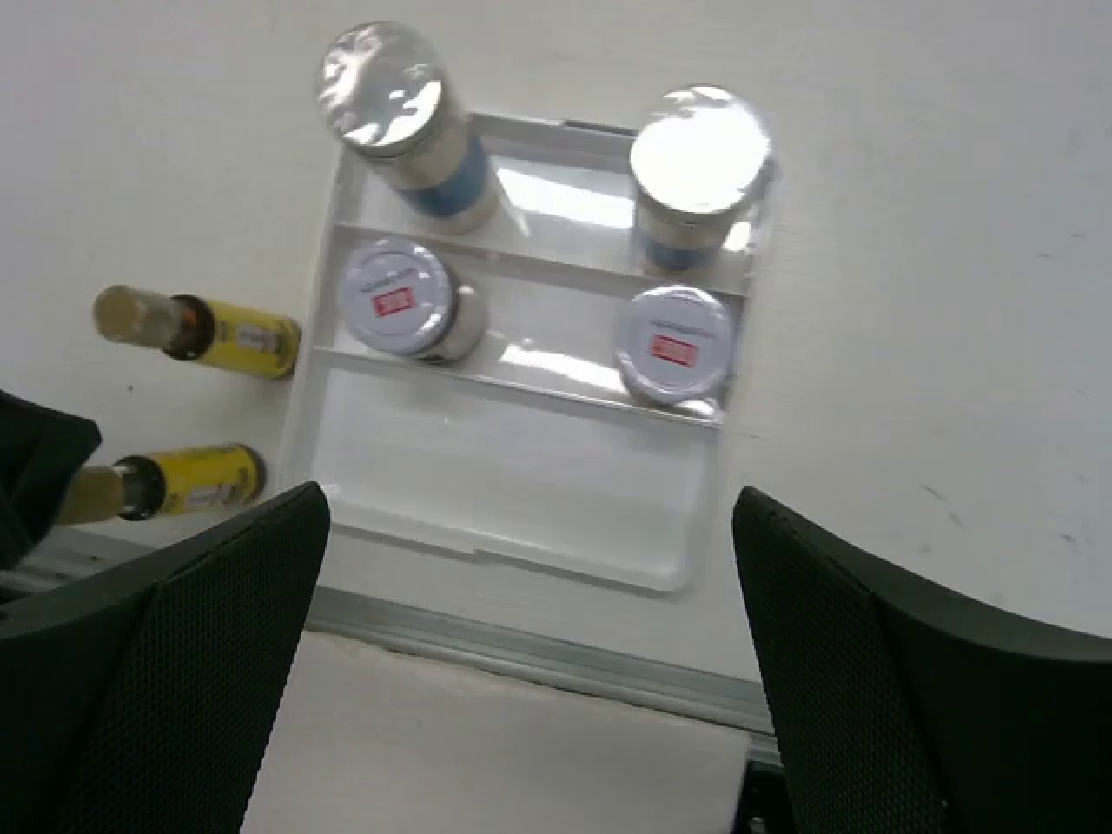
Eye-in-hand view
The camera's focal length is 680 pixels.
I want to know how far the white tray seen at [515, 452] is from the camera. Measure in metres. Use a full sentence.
The distance between the lens and the white tray seen at [515, 452] is 0.452m.
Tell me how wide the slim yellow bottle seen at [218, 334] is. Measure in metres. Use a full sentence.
A gripper closing on the slim yellow bottle seen at [218, 334] needs an opening of about 0.034m.
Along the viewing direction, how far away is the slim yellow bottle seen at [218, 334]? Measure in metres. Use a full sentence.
The distance between the lens and the slim yellow bottle seen at [218, 334] is 0.377m.
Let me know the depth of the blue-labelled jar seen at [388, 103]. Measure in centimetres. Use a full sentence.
In this image, the depth of the blue-labelled jar seen at [388, 103] is roughly 30.4cm.
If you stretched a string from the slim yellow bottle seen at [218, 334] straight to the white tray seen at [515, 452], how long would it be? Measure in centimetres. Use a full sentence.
From the slim yellow bottle seen at [218, 334] to the white tray seen at [515, 452] it is 19.1cm.
